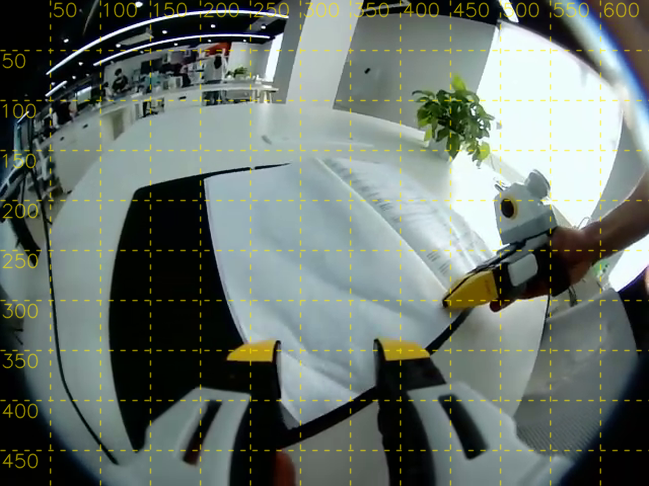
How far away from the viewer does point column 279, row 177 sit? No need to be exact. 280 millimeters.
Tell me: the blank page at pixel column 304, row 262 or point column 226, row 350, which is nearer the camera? Point column 226, row 350.
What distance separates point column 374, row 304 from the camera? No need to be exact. 165 millimeters.
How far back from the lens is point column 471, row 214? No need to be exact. 375 millimeters.
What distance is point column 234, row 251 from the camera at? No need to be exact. 176 millimeters.
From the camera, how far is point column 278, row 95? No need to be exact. 2327 millimeters.
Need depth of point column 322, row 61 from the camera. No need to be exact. 2012 millimeters.
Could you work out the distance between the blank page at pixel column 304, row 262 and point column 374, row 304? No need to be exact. 69 millimeters.
